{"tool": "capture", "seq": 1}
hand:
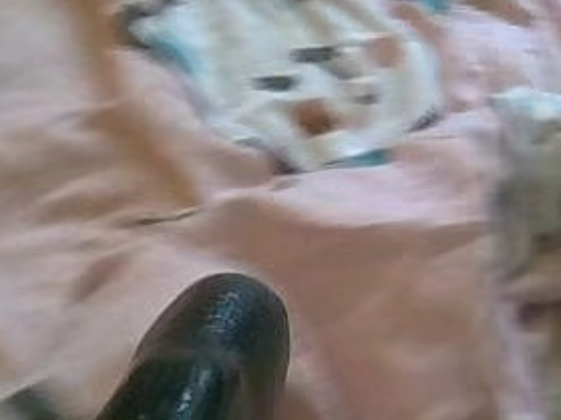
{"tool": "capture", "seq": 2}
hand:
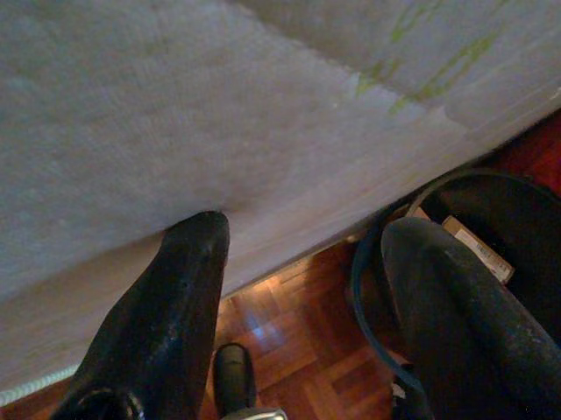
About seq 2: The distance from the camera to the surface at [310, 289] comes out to 63.8cm.
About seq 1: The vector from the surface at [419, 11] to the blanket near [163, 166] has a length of 25.2cm.
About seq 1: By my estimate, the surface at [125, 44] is 41.6cm from the camera.
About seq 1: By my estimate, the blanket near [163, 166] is 36.3cm from the camera.
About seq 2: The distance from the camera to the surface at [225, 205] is 9.9cm.
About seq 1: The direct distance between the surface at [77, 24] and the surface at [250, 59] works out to 8.6cm.
